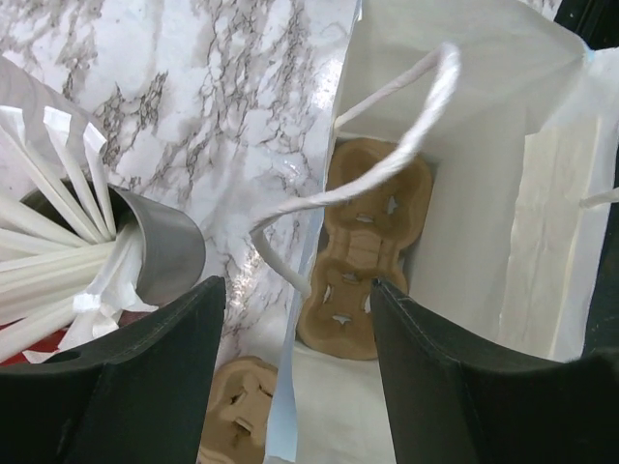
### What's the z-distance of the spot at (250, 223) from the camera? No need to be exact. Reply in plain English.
Somewhere near 42 cm.

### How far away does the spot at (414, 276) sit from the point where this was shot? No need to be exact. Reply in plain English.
Depth: 38 cm.

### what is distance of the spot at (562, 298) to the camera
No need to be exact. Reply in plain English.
It's about 17 cm away.

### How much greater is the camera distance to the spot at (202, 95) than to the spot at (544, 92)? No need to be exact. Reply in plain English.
Estimated 22 cm.

